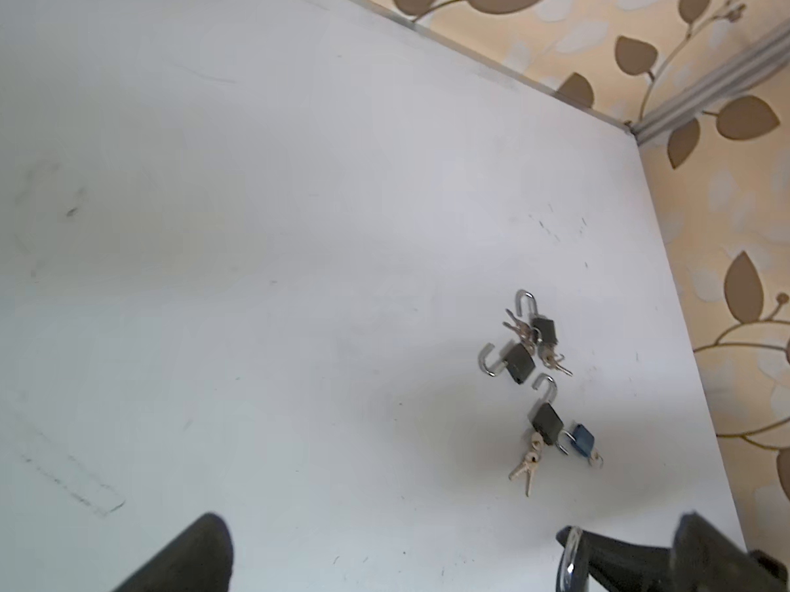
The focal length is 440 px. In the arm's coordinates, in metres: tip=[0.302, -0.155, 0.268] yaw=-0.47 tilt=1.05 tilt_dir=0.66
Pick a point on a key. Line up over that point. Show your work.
Key: pixel (528, 466)
Spot straight below the gripper: (208, 523)
Offset right in the picture ~ 0.282 m
Offset up in the picture ~ 0.041 m
Picture right, in the arm's axes = (cos(yaw), sin(yaw)) = (cos(-0.47), sin(-0.47)) = (0.892, -0.453)
Picture up, in the arm's axes = (-sin(yaw), cos(yaw)) = (0.453, 0.892)
Move = offset right * picture right + offset up * picture up = 0.282 * (0.892, -0.453) + 0.041 * (0.453, 0.892) = (0.270, -0.091) m
New position = tip + move = (0.302, -0.155) + (0.270, -0.091) = (0.572, -0.246) m
Distance to move = sqrt(0.270**2 + (-0.091)**2) = 0.285 m
Lined up before moving (within 0.02 m)? 0.285 >= 0.02, so no
